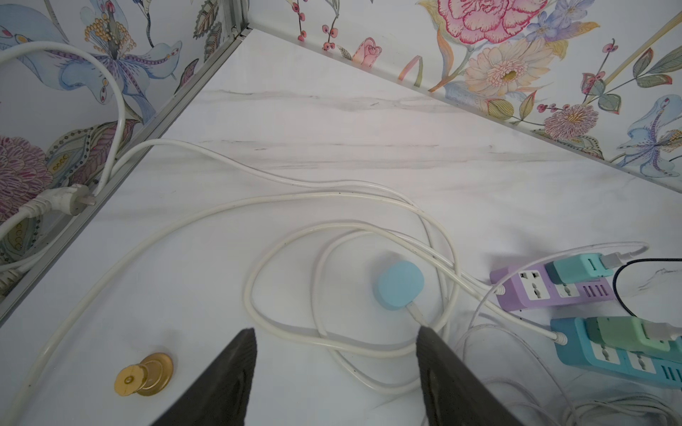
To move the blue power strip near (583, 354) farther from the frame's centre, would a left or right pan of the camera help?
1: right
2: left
2
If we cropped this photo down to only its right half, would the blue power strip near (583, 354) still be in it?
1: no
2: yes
2
